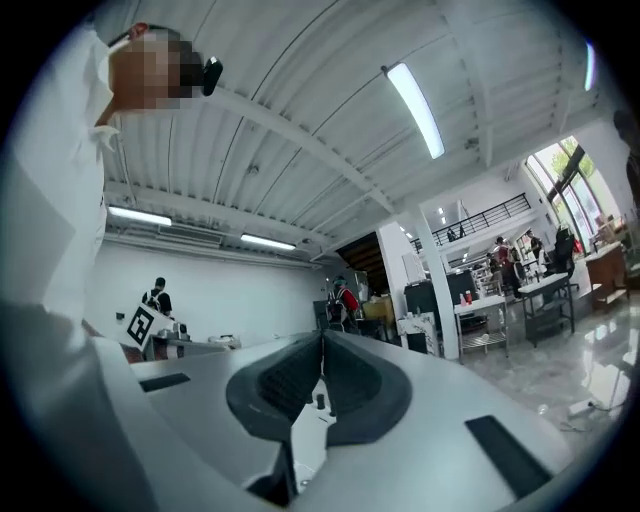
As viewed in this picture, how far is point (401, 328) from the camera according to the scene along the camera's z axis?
2.016 metres

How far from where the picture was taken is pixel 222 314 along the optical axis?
3.098m

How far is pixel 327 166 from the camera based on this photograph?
1.878 m

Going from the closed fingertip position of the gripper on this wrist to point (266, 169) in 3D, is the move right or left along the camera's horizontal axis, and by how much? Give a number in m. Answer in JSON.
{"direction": "left", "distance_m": 0.731}

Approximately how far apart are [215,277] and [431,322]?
442.8 centimetres

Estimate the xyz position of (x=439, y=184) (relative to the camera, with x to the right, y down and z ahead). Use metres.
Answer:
(2.089, -1.292, 2.137)

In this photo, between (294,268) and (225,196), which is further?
(294,268)

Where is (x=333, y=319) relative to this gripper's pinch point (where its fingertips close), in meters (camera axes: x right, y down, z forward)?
(0.195, 0.964, 2.246)

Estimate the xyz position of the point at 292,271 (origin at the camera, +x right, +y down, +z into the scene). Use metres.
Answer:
(-0.950, 0.468, 4.816)

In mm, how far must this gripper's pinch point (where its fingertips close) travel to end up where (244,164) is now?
2189

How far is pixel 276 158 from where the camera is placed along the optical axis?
65.09 inches

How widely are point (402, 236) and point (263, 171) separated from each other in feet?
14.627

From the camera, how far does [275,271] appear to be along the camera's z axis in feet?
14.468

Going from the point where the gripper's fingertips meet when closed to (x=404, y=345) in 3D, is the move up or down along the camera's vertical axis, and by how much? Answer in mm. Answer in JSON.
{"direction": "down", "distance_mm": 1288}

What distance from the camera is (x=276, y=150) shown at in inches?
60.93

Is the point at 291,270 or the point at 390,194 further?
the point at 291,270

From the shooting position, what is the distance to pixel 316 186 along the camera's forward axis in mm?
2214

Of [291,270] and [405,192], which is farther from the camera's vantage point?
[291,270]

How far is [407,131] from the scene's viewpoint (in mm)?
1377

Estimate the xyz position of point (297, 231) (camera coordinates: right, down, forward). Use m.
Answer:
(-0.535, -0.561, 3.260)

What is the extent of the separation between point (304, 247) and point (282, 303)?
1762 mm

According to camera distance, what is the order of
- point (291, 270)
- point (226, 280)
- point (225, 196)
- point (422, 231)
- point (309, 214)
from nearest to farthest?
point (225, 196), point (422, 231), point (309, 214), point (226, 280), point (291, 270)

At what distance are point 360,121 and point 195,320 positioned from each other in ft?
14.928

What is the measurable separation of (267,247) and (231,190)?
2.155 m

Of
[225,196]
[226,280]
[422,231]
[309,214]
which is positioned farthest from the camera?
[226,280]

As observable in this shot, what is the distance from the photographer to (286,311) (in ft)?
13.886

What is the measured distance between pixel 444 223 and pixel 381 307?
8.232 metres
